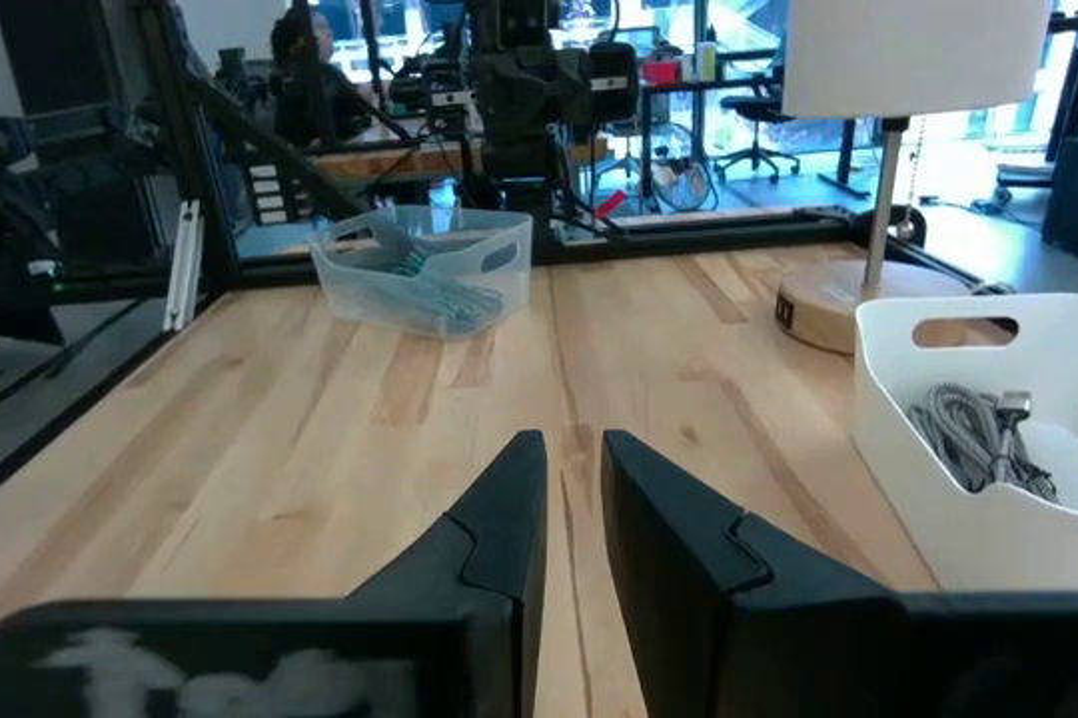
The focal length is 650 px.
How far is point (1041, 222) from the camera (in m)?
3.42
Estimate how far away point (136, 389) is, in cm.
53.0
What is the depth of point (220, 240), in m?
0.72
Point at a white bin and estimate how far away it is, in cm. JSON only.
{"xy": [428, 276], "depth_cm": 55.2}
